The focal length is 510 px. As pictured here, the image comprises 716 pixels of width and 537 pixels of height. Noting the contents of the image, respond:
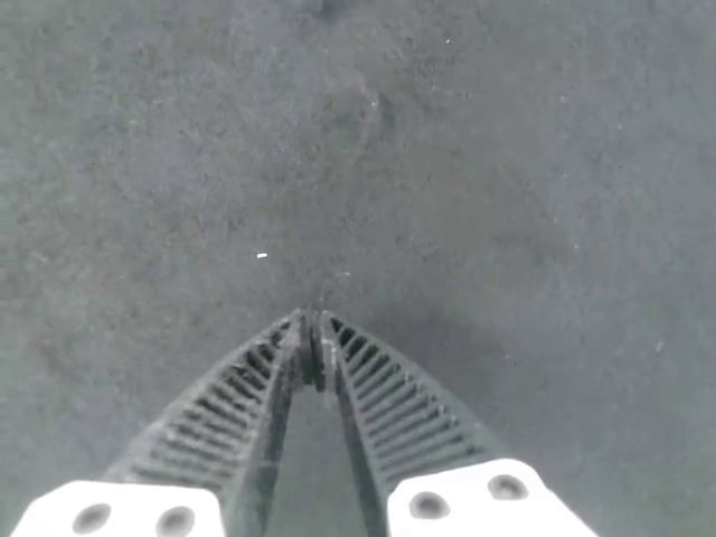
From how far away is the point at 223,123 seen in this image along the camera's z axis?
5.63 inches

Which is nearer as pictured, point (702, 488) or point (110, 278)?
point (110, 278)

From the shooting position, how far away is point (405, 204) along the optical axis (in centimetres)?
15.0

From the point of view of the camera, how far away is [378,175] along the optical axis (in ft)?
0.49

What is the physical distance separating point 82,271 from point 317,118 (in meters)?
0.08

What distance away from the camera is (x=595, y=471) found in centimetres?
15.5

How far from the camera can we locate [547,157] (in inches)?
6.18

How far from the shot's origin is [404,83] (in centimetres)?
15.1

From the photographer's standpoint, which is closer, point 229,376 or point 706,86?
point 229,376

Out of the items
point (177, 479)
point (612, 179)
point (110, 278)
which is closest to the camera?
point (177, 479)

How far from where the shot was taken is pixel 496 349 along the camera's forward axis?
0.498 ft

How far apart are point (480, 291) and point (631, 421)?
0.205 ft

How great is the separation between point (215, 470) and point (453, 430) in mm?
41

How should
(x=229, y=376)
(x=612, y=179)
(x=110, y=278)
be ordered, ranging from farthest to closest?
(x=612, y=179) > (x=110, y=278) > (x=229, y=376)

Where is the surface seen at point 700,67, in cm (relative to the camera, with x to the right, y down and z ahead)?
(11.4, -6.4, 16.6)

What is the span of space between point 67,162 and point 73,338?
0.154 ft

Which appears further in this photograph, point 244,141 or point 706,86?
point 706,86

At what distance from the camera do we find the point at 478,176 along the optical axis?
153 mm

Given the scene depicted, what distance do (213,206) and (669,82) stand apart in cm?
14.9

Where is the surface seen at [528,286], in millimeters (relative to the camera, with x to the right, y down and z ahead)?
(53, 7, 154)

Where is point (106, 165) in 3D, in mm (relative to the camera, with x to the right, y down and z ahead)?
(-66, -26, 138)

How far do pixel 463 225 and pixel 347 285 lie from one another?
40 mm

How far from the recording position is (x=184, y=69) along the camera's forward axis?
14.2 cm
